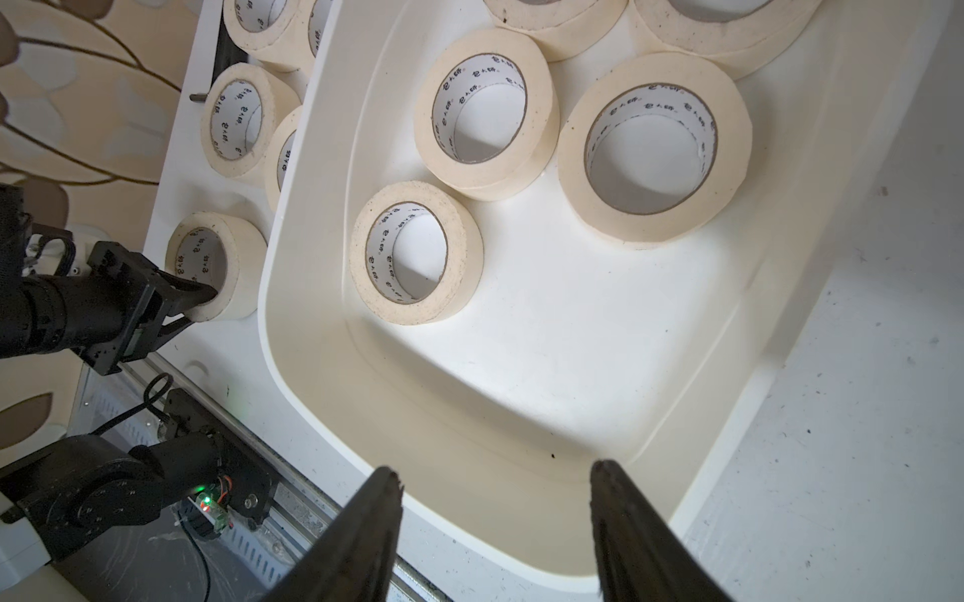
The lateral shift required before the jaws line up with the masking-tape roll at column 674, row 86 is 0.115 m right.
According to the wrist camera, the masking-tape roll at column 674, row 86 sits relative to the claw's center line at 0.104 m up.
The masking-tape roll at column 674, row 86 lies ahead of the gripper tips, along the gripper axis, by 0.192 m.
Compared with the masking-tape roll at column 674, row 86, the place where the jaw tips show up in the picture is lower.
